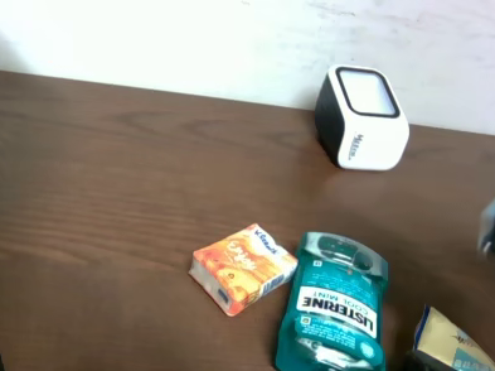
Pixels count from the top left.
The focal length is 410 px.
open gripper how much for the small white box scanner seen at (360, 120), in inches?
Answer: approx. 4.4 in
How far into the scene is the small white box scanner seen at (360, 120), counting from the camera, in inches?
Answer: approx. 18.5 in
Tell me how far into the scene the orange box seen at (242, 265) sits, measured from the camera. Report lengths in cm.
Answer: approx. 31.5 cm
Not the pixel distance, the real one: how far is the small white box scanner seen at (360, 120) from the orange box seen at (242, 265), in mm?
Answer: approx. 266 mm
